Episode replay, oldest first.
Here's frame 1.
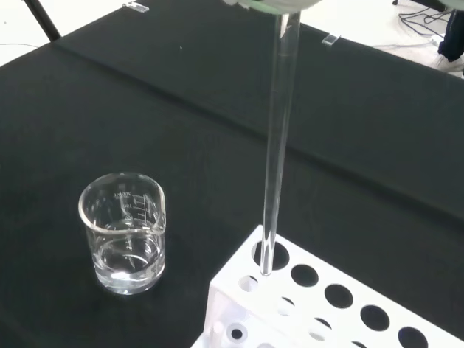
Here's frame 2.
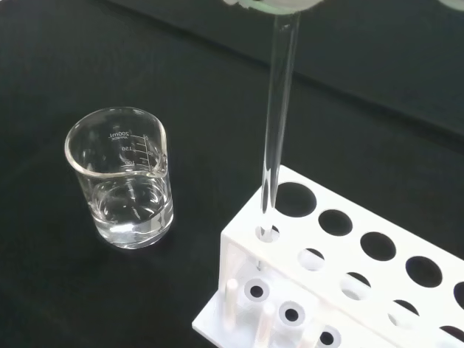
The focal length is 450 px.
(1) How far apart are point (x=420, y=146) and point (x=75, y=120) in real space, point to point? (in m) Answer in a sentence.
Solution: The distance of point (x=420, y=146) from point (x=75, y=120) is about 0.352 m.
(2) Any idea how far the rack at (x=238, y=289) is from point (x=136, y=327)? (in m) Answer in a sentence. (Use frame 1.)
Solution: In the real scene, the rack at (x=238, y=289) and point (x=136, y=327) are separated by 0.120 m, point to point.
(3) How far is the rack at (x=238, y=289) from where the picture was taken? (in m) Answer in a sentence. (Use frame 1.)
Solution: The rack at (x=238, y=289) has a depth from the camera of 0.332 m.
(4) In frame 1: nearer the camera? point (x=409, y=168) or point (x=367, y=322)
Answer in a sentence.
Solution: For point (x=409, y=168) versus point (x=367, y=322), closer to the camera is point (x=367, y=322).
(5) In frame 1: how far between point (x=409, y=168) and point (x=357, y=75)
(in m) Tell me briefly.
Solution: Straight-line distance, point (x=409, y=168) to point (x=357, y=75): 0.223 m.
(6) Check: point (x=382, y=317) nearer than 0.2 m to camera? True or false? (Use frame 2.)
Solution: false
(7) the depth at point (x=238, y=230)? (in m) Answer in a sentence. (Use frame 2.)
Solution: The estimated depth of point (x=238, y=230) from the camera is 0.281 m.
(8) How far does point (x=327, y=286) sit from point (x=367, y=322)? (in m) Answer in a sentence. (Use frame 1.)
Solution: Between point (x=367, y=322) and point (x=327, y=286), the distance is 0.038 m.
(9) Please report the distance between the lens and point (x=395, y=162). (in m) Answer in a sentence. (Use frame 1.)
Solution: The camera's distance to point (x=395, y=162) comes out to 0.589 m.
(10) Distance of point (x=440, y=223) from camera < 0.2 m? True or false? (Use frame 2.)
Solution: false
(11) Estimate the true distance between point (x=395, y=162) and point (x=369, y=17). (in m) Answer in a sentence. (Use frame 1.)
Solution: The actual distance between point (x=395, y=162) and point (x=369, y=17) is close to 2.635 m.
